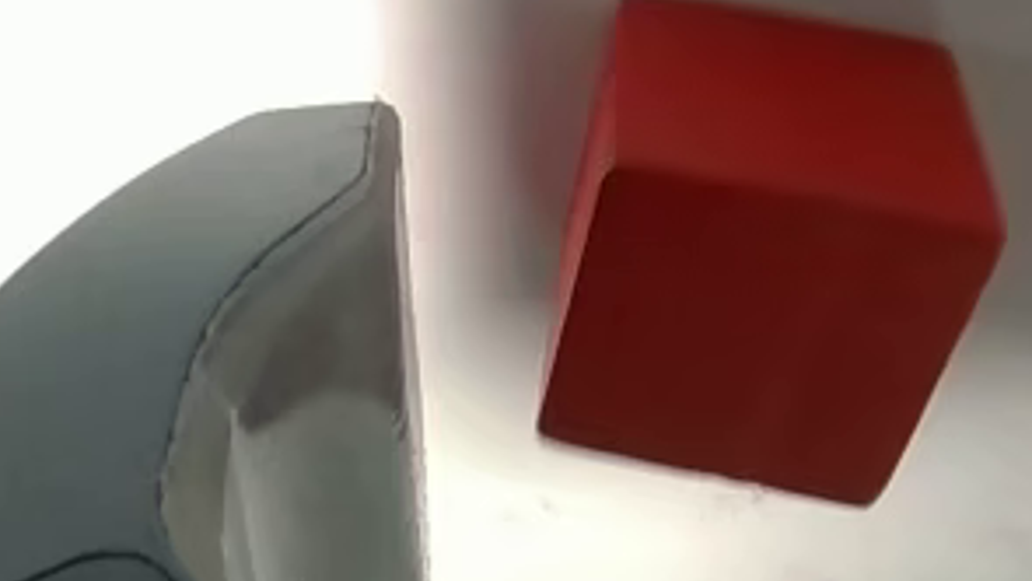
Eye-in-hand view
A grasp on the solid red cube requires a jaw opening of about 0.04 m.
